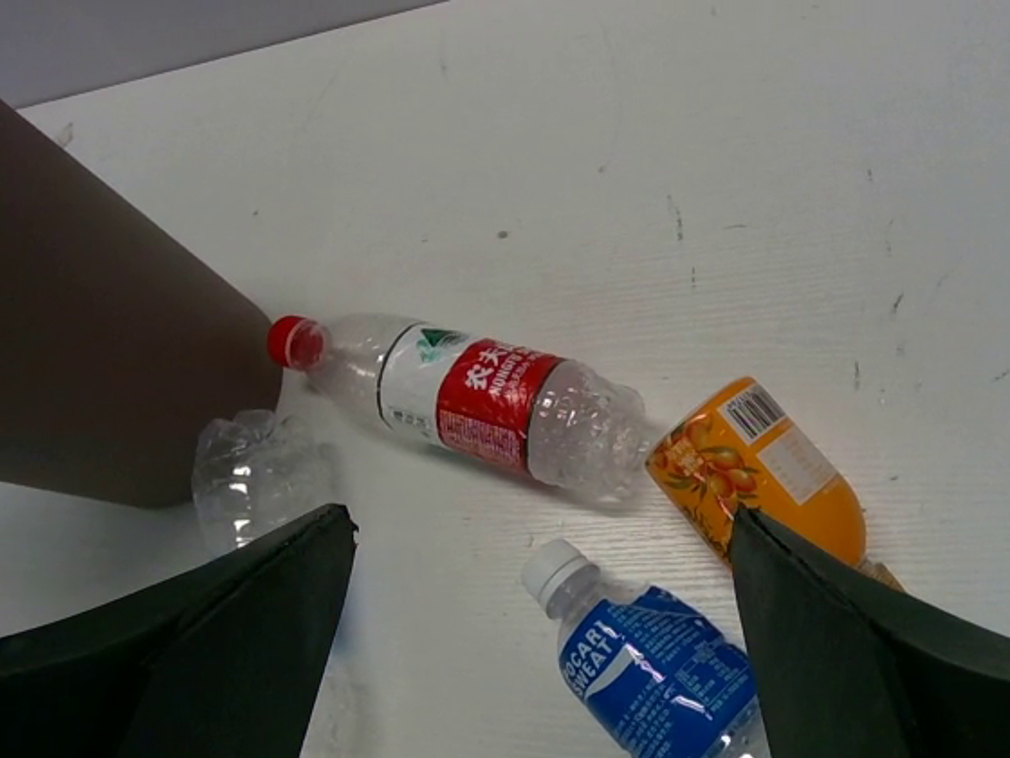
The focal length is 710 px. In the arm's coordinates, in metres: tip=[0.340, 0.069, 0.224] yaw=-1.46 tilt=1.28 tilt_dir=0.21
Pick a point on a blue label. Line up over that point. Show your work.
Blue label: at (651, 668)
Spot straight below the gripper: (671, 620)
Error right in the image: about -0.007 m
Error up in the image: about -0.019 m
Image right, in the arm's axes = (cos(yaw), sin(yaw)) = (cos(-1.46), sin(-1.46)) = (0.111, -0.994)
Image up, in the arm's axes = (-sin(yaw), cos(yaw)) = (0.994, 0.111)
Move = error right * image right + error up * image up = -0.007 * (0.111, -0.994) + (-0.019) * (0.994, 0.111) = (-0.020, 0.005) m
New position = tip + move = (0.340, 0.069) + (-0.020, 0.005) = (0.320, 0.074) m
Distance to move = sqrt((-0.020)^2 + 0.005^2) = 0.021 m
Lined up already (within 0.02 m)? 0.021 >= 0.02, so no
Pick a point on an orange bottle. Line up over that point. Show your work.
Orange bottle: at (736, 452)
Spot straight below the gripper: (671, 620)
Error right in the image: about 0.033 m
Error up in the image: about 0.062 m
Image right, in the arm's axes = (cos(yaw), sin(yaw)) = (cos(-1.46), sin(-1.46)) = (0.111, -0.994)
Image up, in the arm's axes = (-sin(yaw), cos(yaw)) = (0.994, 0.111)
Move = error right * image right + error up * image up = 0.033 * (0.111, -0.994) + 0.062 * (0.994, 0.111) = (0.065, -0.026) m
New position = tip + move = (0.340, 0.069) + (0.065, -0.026) = (0.405, 0.043) m
Distance to move = sqrt(0.065^2 + (-0.026)^2) = 0.070 m
Lined up already (within 0.02 m)? 0.070 >= 0.02, so no
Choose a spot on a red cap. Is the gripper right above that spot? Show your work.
Red cap: at (294, 342)
Spot straight below the gripper: (671, 620)
Error right in the image: about -0.215 m
Error up in the image: about 0.166 m
Image right, in the arm's axes = (cos(yaw), sin(yaw)) = (cos(-1.46), sin(-1.46)) = (0.111, -0.994)
Image up, in the arm's axes = (-sin(yaw), cos(yaw)) = (0.994, 0.111)
Move = error right * image right + error up * image up = -0.215 * (0.111, -0.994) + 0.166 * (0.994, 0.111) = (0.141, 0.232) m
New position = tip + move = (0.340, 0.069) + (0.141, 0.232) = (0.481, 0.301) m
Distance to move = sqrt(0.141^2 + 0.232^2) = 0.271 m
Lined up (within 0.02 m)? 0.271 >= 0.02, so no
